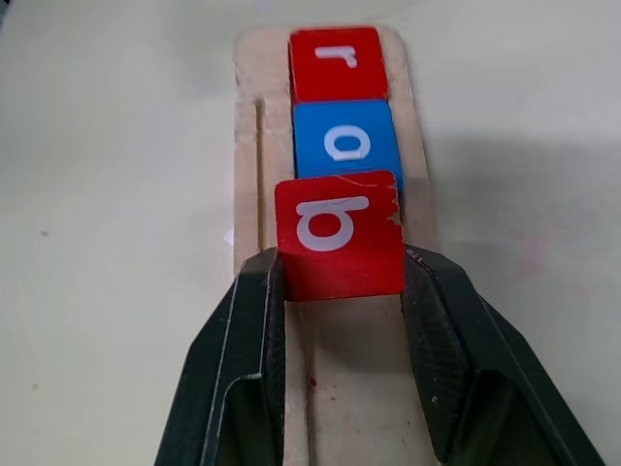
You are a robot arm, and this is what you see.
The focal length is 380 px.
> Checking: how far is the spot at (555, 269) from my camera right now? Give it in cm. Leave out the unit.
13.3
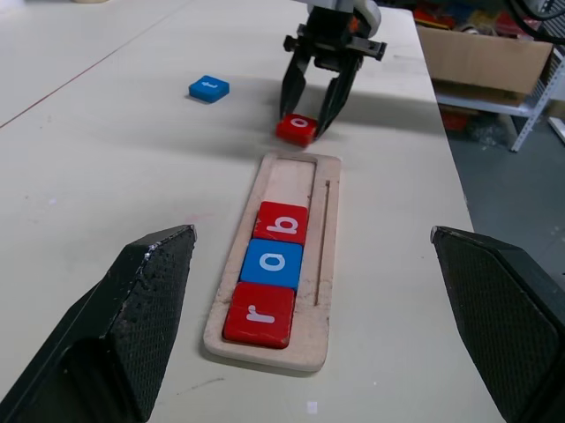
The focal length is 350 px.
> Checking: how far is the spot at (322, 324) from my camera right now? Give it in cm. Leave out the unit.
17.6
